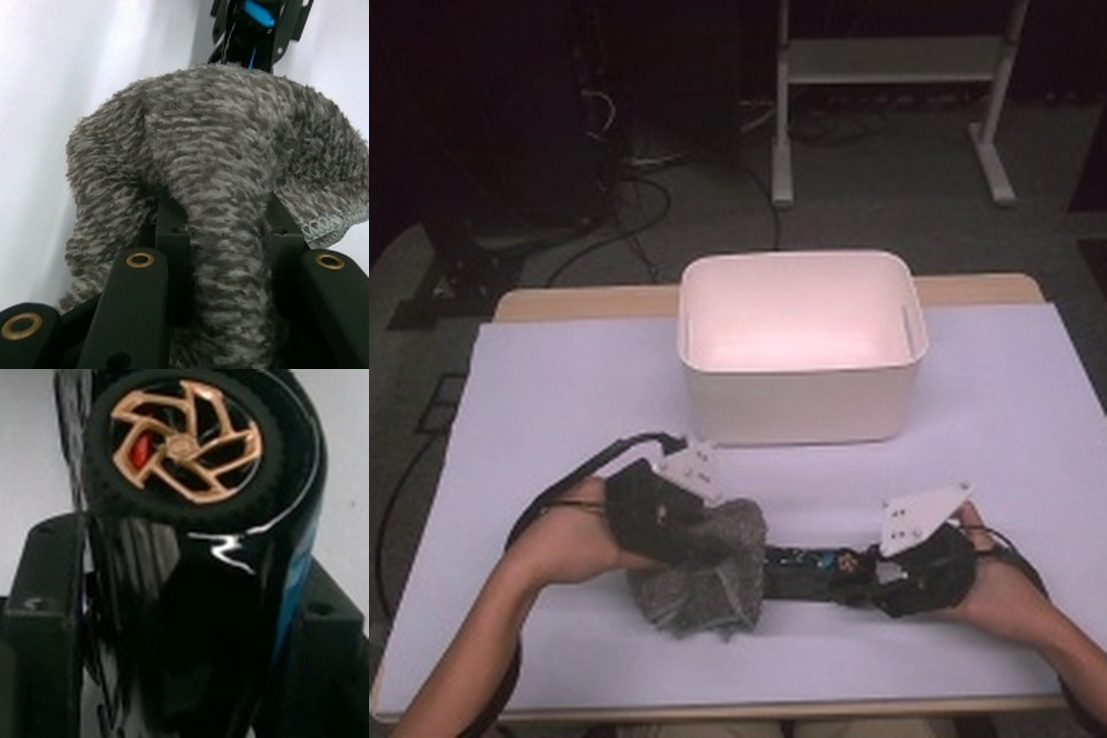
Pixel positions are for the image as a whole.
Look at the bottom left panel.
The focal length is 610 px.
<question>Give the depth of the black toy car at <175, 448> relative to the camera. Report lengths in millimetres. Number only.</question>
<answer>59</answer>
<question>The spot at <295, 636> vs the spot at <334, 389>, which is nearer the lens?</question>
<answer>spot at <295, 636></answer>
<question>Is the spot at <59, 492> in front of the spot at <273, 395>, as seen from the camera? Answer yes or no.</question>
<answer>no</answer>
